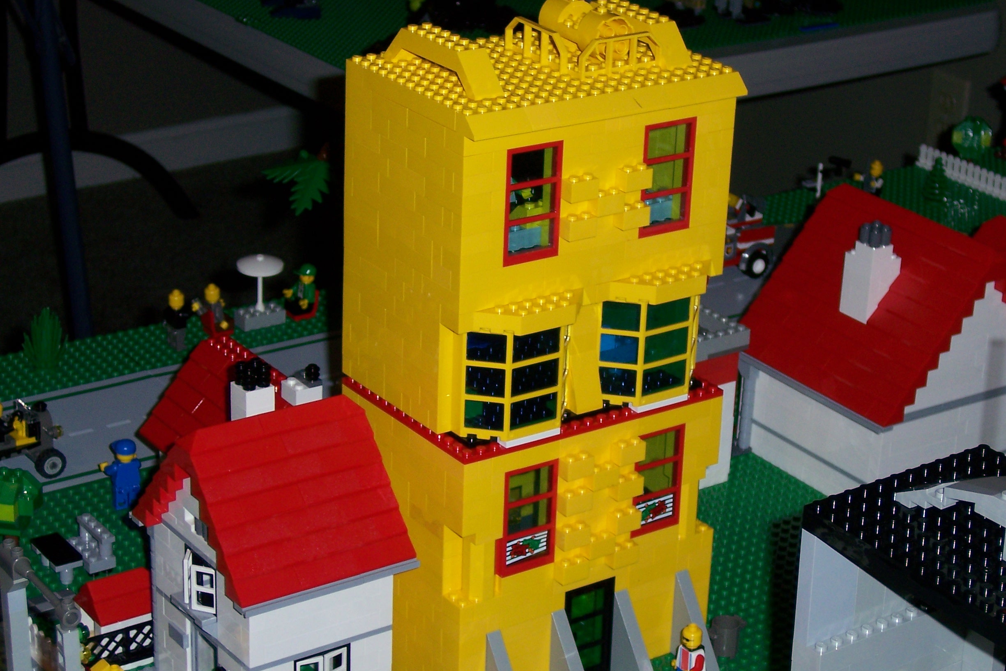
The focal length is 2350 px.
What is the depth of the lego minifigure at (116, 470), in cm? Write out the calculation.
Opposite edges: (111, 442), (128, 508)
Real span ≈ 4.0 cm
Apparent span = √((128 - 111)² + (508 - 442)²) = 68 px
Depth = focal length × real span / apparent span = 2350 × 4.0 / 68 = 138.2 cm
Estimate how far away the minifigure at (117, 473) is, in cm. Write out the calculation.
Opposite edges: (113, 441), (130, 507)
Real span ≈ 4.0 cm
Apparent span = √((130 - 113)² + (507 - 441)²) = 68 px
Depth = focal length × real span / apparent span = 2350 × 4.0 / 68 = 138.2 cm
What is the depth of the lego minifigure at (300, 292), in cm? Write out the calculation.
Opposite edges: (303, 264), (307, 318)
Real span ≈ 3.8 cm
Apparent span = √((307 - 303)² + (318 - 264)²) = 54 px
Depth = focal length × real span / apparent span = 2350 × 3.8 / 54 = 165.4 cm
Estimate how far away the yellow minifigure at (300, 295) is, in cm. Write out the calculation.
Opposite edges: (304, 264), (310, 318)
Real span ≈ 3.8 cm
Apparent span = √((310 - 304)² + (318 - 264)²) = 54 px
Depth = focal length × real span / apparent span = 2350 × 3.8 / 54 = 165.4 cm
